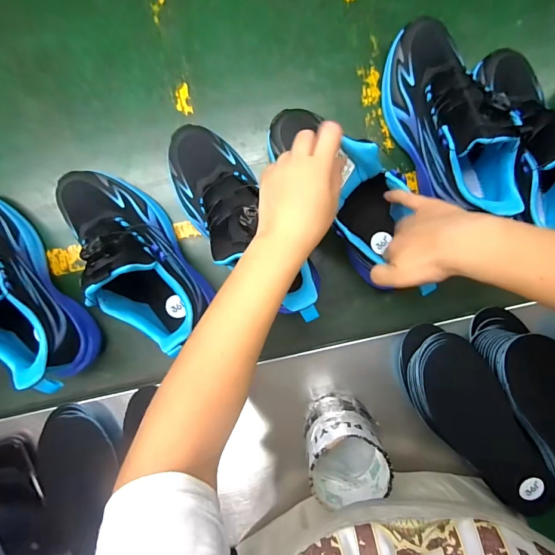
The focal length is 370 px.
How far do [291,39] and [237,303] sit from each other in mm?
371

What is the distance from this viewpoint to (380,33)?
1.560ft

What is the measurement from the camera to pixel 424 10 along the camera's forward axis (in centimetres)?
47.2

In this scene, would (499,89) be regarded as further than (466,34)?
No

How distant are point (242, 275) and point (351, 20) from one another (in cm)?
38.3

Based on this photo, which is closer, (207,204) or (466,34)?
(207,204)

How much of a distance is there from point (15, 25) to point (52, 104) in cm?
9.7

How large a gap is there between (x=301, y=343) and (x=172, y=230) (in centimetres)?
21.3

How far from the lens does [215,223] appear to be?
385 millimetres

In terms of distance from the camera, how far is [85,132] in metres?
0.480

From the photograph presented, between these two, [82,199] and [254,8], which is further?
[254,8]

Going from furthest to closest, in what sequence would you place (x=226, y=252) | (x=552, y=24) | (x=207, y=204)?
(x=552, y=24) > (x=207, y=204) > (x=226, y=252)

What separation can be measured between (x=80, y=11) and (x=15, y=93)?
125 millimetres

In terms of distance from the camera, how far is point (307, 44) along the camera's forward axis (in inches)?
18.83

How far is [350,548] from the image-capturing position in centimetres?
22.1

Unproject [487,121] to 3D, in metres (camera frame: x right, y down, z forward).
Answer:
(0.202, -0.147, 0.356)

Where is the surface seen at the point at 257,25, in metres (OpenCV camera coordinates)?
(-0.022, -0.302, 0.477)

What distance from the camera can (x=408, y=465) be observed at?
471 mm

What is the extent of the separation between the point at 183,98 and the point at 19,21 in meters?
0.211

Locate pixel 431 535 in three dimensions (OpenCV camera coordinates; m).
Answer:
(0.101, 0.169, 0.220)

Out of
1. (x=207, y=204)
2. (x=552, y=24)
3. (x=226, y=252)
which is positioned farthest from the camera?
(x=552, y=24)

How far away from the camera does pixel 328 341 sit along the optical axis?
0.474m

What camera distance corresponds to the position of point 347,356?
0.513 meters
